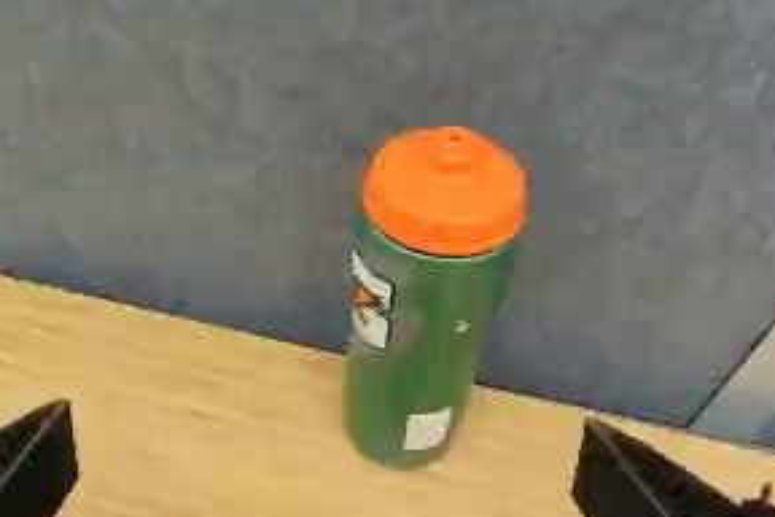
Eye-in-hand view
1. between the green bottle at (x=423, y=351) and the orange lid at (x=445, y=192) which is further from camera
Measured from the camera, the farther of the green bottle at (x=423, y=351) and the orange lid at (x=445, y=192) is the green bottle.
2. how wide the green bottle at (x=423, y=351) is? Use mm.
The span of the green bottle at (x=423, y=351) from edge to edge is 67 mm.
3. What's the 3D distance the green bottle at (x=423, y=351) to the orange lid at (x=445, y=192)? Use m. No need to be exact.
The green bottle at (x=423, y=351) and the orange lid at (x=445, y=192) sit about 0.09 m from each other.
